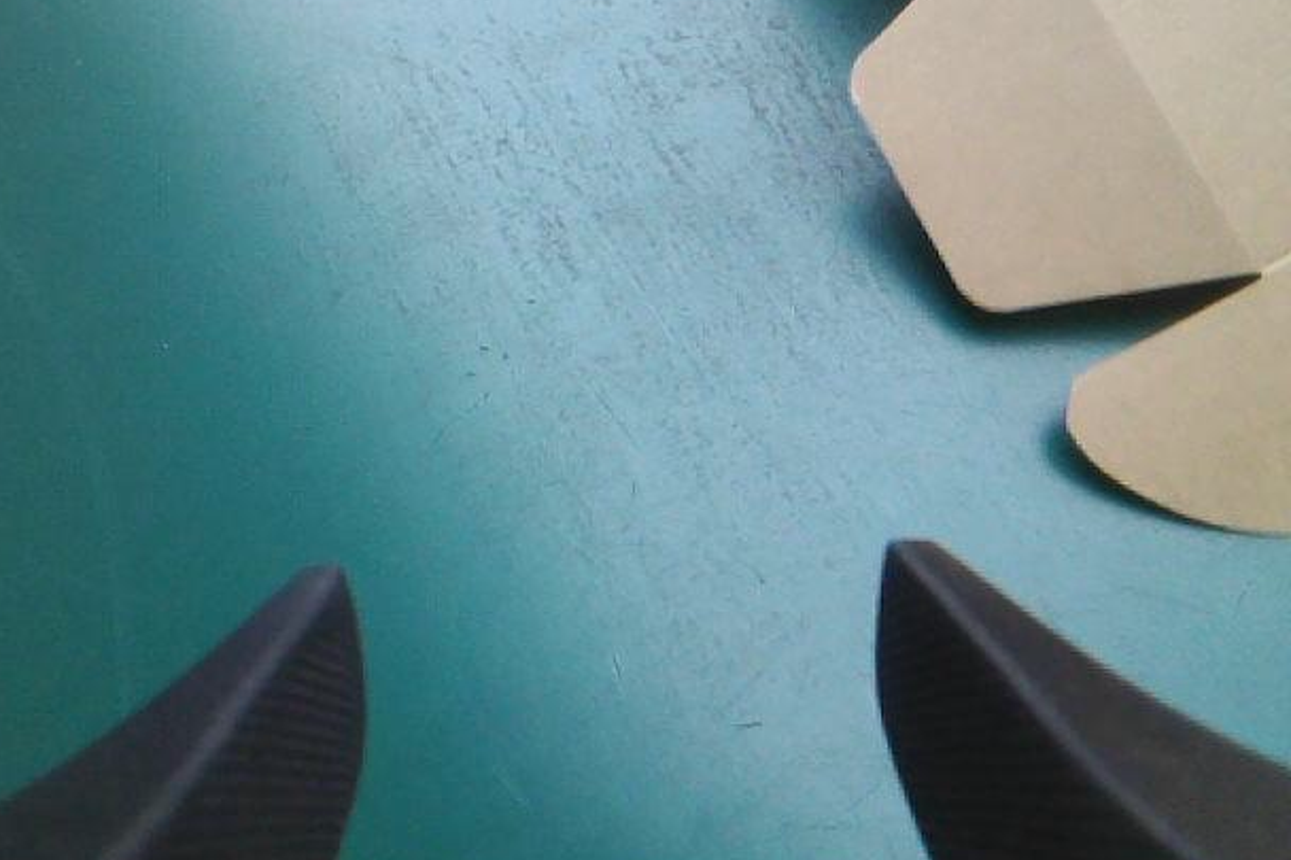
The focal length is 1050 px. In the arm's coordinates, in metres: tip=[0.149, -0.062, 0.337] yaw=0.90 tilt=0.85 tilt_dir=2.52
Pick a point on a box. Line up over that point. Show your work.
Box: at (1088, 132)
Where the gripper would land: (664, 819)
Error right in the picture ≈ 0.158 m
Error up in the picture ≈ 0.208 m
Picture right, in the arm's axes = (cos(yaw), sin(yaw)) = (cos(0.90), sin(0.90)) = (0.622, 0.783)
Picture up, in the arm's axes = (-sin(yaw), cos(yaw)) = (-0.783, 0.622)
Move = error right × picture right + error up × picture up = 0.158 × (0.622, 0.783) + 0.208 × (-0.783, 0.622) = (-0.065, 0.253) m
Goal = tip + move = (0.149, -0.062) + (-0.065, 0.253) = (0.084, 0.191) m
Distance to move = √((-0.065)² + 0.253²) = 0.261 m
Lined up before the move (within 0.02 m)? 0.261 ≥ 0.02, so no
